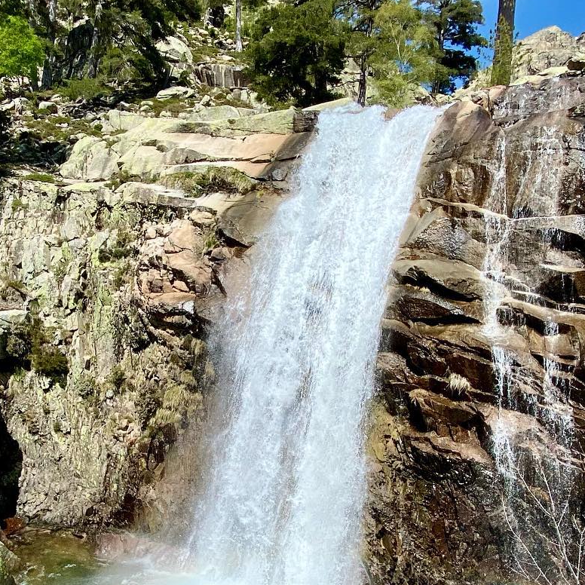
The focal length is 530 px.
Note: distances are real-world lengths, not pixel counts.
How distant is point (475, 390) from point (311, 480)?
4399 mm

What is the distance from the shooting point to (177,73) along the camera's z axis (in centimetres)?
3271

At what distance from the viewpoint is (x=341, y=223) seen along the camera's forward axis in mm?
16148

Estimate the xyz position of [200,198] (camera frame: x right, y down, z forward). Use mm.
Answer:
(-3119, -3114, 17457)

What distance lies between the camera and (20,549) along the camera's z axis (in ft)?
44.7

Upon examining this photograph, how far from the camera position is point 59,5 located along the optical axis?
1186 inches

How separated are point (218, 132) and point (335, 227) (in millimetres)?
7277

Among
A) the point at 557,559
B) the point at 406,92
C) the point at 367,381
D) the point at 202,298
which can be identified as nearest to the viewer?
the point at 557,559

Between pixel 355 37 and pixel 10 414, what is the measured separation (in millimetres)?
24212

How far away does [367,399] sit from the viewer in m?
12.7

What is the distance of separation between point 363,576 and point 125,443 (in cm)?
756

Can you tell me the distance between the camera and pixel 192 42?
41.4 meters

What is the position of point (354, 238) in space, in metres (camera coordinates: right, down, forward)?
(1.72, -1.56, 15.55)

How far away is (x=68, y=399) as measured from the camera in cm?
1611

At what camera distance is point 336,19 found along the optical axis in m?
30.7

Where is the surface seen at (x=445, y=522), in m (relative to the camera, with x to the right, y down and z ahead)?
(3.05, 4.69, 11.20)

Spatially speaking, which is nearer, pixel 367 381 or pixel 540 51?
pixel 367 381

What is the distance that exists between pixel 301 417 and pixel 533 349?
5569 millimetres

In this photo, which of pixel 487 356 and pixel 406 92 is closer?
pixel 487 356

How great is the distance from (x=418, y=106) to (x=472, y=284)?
8.84 meters

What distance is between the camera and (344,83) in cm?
3221

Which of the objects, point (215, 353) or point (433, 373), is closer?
point (433, 373)

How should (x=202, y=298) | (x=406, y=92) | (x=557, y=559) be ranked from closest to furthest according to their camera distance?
1. (x=557, y=559)
2. (x=202, y=298)
3. (x=406, y=92)
